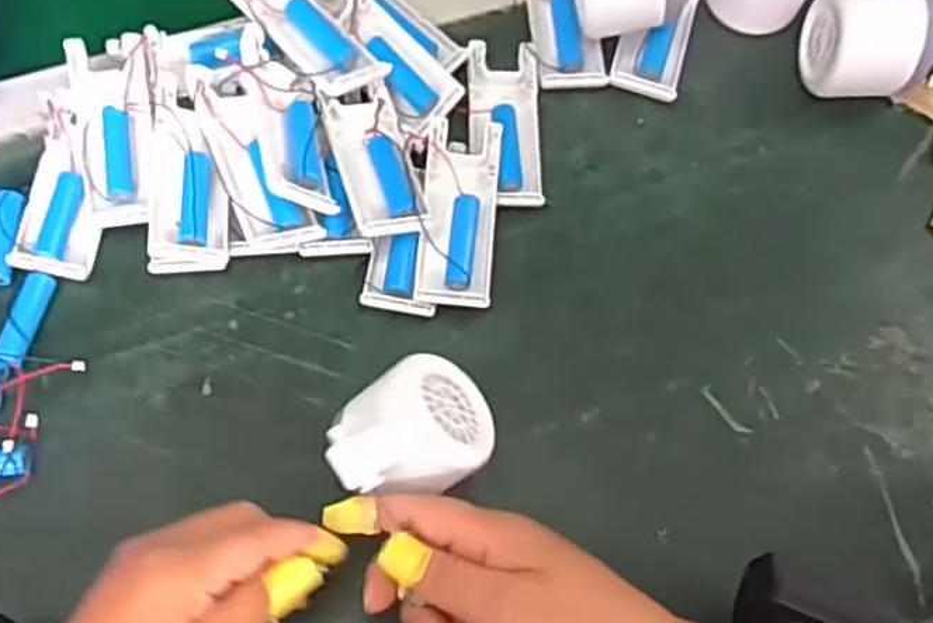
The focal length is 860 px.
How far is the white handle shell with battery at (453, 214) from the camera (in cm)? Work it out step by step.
Edges: (486, 120), (473, 309)
True span ≈ 10.1 cm
Span in pixels = √((486 - 473)² + (309 - 120)²) = 189 px
Depth = focal length · true span / span in pixels = 860 · 10.1 / 189 = 46.0 cm
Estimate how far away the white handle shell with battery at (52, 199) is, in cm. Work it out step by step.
Edges: (69, 99), (27, 272)
True span ≈ 9.4 cm
Span in pixels = √((69 - 27)² + (272 - 99)²) = 178 px
Depth = focal length · true span / span in pixels = 860 · 9.4 / 178 = 45.4 cm
